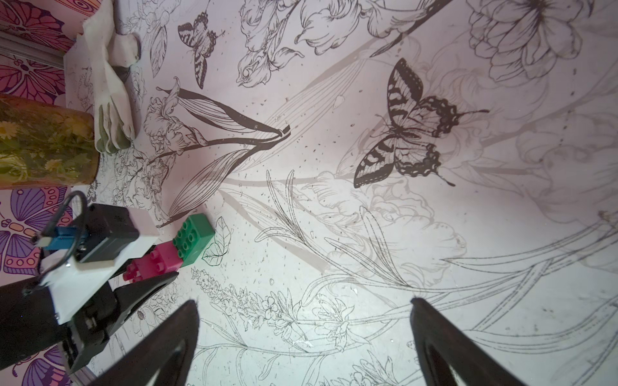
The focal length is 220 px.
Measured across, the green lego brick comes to 35 millimeters.
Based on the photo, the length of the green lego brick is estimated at 55 millimeters.
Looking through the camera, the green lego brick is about 254 millimeters away.
